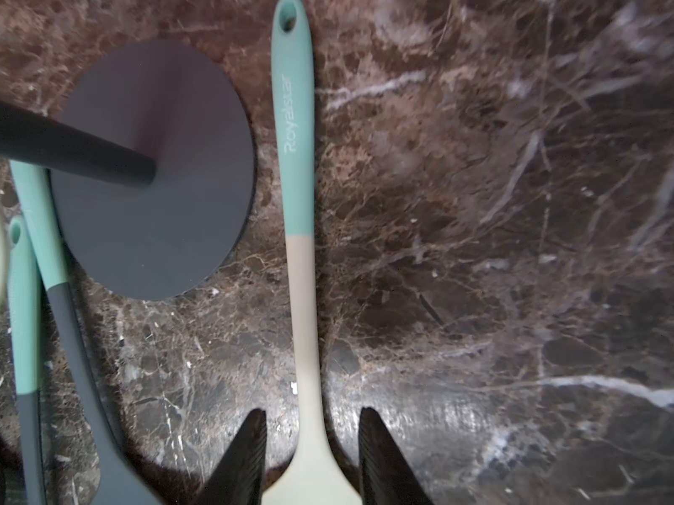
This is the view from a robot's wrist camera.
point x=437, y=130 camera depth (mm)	139
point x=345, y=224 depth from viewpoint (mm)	145
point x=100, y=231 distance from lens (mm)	161
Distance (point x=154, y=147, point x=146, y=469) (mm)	185
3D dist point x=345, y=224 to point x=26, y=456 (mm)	245
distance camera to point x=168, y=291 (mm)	155
